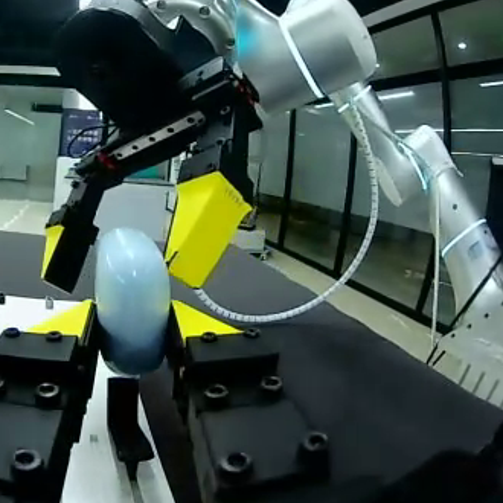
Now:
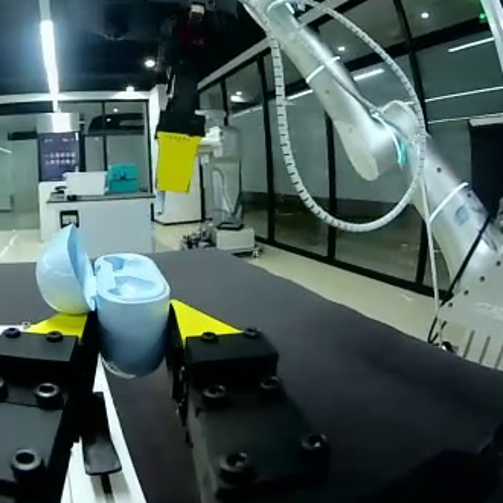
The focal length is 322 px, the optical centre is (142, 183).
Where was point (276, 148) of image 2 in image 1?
[298, 155]
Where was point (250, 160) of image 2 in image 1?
[271, 163]
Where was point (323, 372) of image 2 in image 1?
[334, 380]
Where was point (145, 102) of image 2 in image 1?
hidden
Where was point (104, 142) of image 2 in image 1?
hidden
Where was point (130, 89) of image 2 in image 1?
hidden
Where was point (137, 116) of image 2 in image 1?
hidden
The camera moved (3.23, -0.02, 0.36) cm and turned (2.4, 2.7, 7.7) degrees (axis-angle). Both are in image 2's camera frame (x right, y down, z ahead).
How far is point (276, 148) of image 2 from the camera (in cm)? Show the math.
Match in image 1: (298, 155)
Lens distortion: too large to triangulate
Depth by eye ~ 340.8 cm
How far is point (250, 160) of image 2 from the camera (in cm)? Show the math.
Match in image 1: (271, 163)
Lens distortion: too large to triangulate
Depth by eye ~ 386.1 cm
